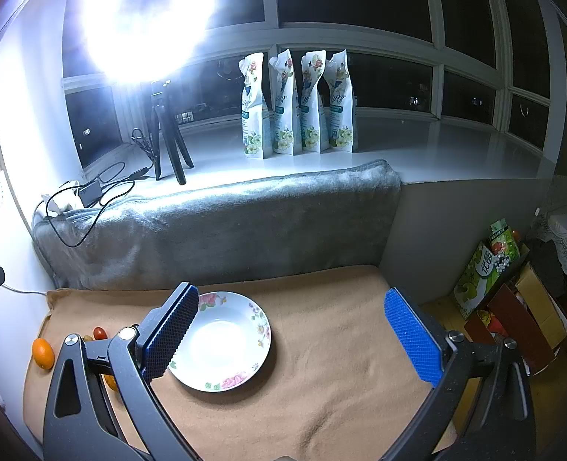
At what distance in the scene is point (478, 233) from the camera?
0.471m

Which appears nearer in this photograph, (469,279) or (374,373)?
(374,373)

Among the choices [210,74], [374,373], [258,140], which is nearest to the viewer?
[374,373]

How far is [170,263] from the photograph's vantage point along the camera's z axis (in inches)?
14.74

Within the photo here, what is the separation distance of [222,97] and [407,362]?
1.138m

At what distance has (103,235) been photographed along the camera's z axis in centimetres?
33.4

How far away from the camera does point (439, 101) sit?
1021 mm

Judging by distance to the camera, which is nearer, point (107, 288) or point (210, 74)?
point (107, 288)

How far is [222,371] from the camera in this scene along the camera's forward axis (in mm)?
295

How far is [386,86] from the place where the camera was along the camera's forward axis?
973 millimetres

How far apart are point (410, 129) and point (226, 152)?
69.9 cm

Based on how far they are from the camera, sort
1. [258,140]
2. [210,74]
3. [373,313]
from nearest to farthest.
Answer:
[373,313] → [258,140] → [210,74]

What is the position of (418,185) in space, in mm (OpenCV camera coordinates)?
(249, -81, 358)

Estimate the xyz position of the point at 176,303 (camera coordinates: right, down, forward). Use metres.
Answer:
(-0.047, 0.033, 0.089)

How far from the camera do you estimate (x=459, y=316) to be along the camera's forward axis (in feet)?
1.875

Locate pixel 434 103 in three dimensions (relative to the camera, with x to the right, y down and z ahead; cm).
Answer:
(97.2, -80.9, 105.3)

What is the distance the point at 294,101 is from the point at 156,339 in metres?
0.470

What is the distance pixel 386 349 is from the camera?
305 millimetres

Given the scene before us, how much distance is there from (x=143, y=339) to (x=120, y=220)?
14.18 inches

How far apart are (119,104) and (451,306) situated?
1.547 meters

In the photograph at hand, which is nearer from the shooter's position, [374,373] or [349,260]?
[374,373]

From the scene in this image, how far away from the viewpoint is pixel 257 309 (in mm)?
364

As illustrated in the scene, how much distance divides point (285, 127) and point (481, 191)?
1.623ft
